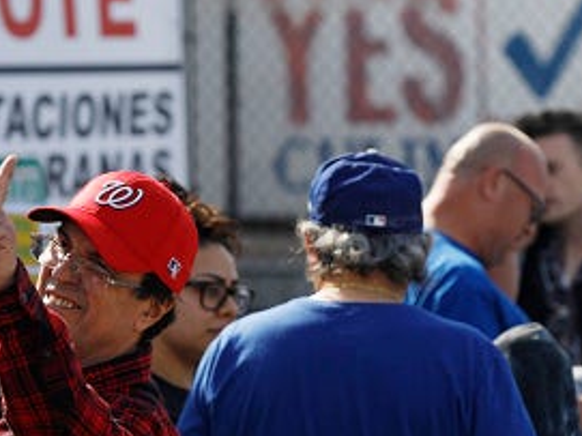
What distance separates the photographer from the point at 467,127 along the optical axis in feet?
69.3

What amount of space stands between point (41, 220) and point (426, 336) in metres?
1.34

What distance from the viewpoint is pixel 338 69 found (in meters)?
21.4

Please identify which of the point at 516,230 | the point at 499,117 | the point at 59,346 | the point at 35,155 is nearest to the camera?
the point at 59,346

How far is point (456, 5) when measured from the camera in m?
21.2

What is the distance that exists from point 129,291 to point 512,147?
410 centimetres

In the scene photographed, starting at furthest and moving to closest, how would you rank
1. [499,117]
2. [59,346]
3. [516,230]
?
[499,117] > [516,230] > [59,346]

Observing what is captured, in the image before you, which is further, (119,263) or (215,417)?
(215,417)

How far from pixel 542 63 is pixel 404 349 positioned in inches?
552

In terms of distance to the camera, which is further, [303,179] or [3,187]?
[303,179]

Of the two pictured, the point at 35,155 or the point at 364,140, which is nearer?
the point at 35,155

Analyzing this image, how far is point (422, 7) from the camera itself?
21222mm

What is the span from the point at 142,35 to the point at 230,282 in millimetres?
4694

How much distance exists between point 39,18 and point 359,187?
611cm

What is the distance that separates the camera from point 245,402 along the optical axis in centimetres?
746

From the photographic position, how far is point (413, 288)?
976 cm

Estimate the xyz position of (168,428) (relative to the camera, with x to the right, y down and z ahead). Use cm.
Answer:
(-19, 32, 618)

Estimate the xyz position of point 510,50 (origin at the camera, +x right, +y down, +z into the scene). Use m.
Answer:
(1.15, -0.88, 21.30)

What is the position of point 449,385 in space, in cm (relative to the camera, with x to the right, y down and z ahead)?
(29, 30, 736)

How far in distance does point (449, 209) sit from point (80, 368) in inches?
178

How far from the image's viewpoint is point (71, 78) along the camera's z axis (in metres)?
13.9

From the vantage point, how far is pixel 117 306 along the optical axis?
6222mm

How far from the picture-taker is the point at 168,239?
247 inches
